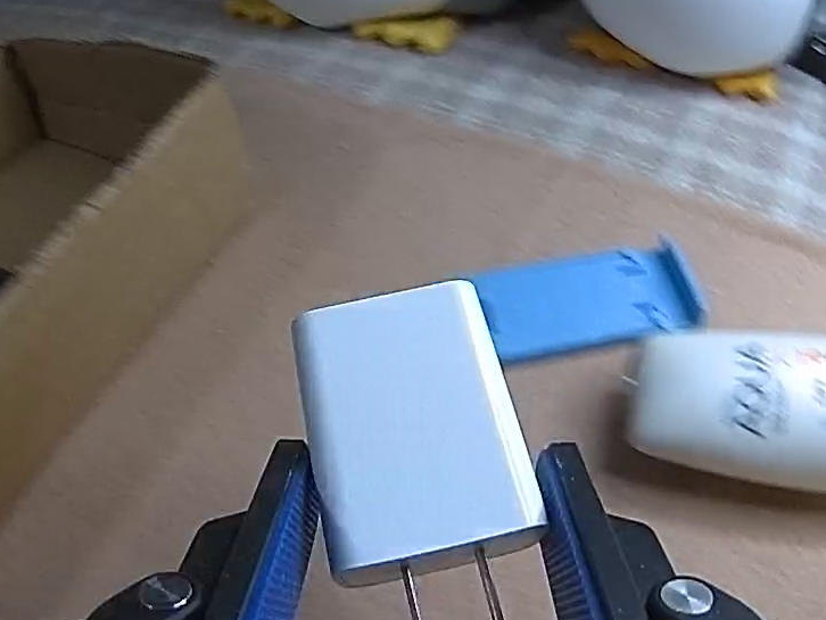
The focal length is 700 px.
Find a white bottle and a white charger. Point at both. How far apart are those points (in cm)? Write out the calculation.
White bottle: pixel (752, 405), depth ≈ 17.3 cm
White charger: pixel (423, 472), depth ≈ 10.8 cm
Gap across the image ≈ 8.9 cm
Depth gap = 17.3 - 10.8 = 6.5 cm
Straight-line distance = √(gap across the image² + depth gap²) = √(8.9² + 6.5²) = 11.0 cm
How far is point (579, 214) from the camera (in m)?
0.261
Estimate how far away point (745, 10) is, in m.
0.268
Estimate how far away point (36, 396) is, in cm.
19.2
